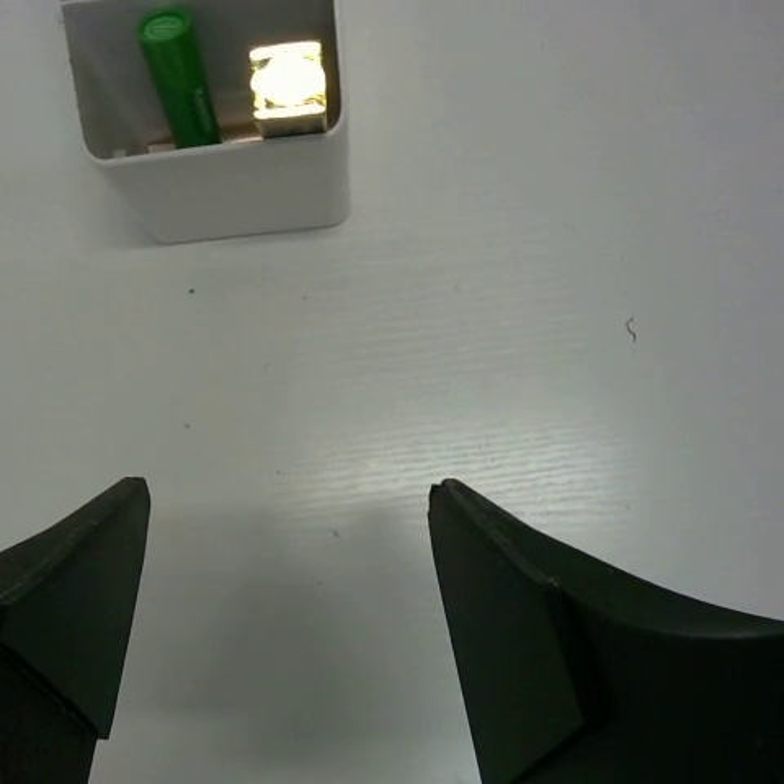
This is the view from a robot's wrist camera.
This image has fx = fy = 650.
Turn this picture through a half turn: is the green tube then on the left or right of it?
right
Where would you grab the green tube, its right or left side, to pull it out toward the nearest side edge of the image?
left
